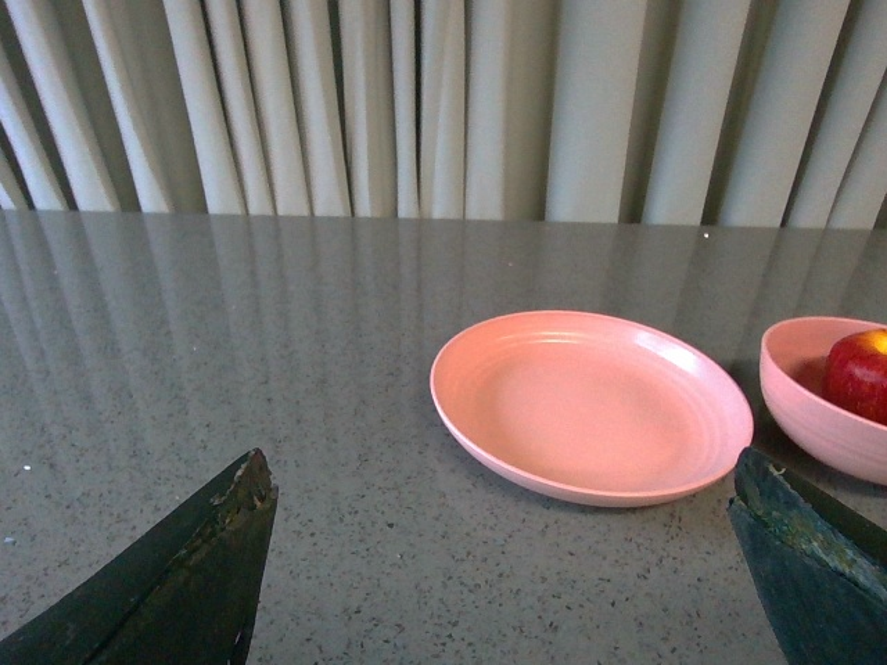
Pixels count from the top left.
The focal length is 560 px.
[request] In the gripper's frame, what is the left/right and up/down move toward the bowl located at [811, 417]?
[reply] 18.6 cm to the right, 11.1 cm down.
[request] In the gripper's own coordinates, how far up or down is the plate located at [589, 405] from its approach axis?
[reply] 15.1 cm down.
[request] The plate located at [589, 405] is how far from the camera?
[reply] 36.6 cm.
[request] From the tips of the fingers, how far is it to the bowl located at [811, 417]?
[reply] 26.5 cm.
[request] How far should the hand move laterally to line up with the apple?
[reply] 23.0 cm to the right.
